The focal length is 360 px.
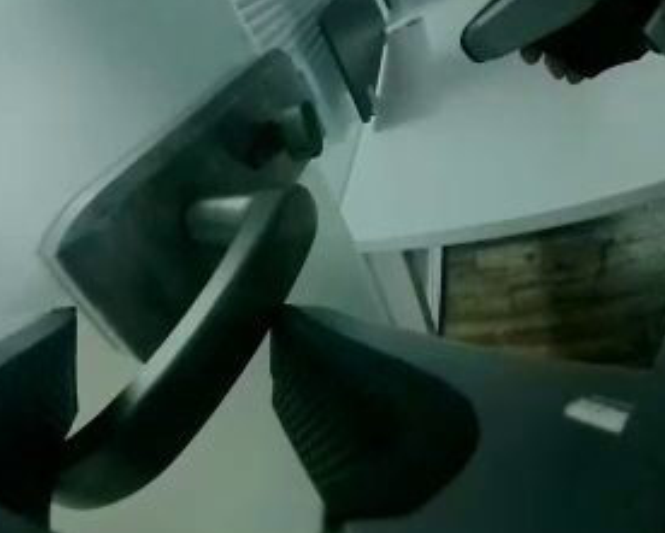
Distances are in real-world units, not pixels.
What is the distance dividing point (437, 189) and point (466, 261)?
36.61 inches

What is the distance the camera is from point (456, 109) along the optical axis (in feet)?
2.11

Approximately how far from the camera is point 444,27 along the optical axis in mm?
975

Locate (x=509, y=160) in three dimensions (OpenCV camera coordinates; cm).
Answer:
(24.7, -12.7, 50.7)

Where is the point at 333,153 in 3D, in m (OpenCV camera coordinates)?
(0.008, -0.181, 0.597)

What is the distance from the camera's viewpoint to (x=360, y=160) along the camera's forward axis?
649 millimetres

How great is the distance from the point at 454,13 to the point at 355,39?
1.860 ft

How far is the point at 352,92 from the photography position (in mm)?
632

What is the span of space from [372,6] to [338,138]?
684 millimetres

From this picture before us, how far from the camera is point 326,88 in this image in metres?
0.63

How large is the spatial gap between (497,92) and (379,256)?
1.217ft

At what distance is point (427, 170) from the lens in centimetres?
56.1

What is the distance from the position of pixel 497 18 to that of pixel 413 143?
429 millimetres

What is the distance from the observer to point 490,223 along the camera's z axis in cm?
45.5

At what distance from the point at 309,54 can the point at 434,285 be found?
91.3 cm

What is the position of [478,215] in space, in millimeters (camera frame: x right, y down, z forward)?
(176, -53, 466)

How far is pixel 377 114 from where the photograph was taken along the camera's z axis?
752mm

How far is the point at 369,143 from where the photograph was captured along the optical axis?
2.211ft
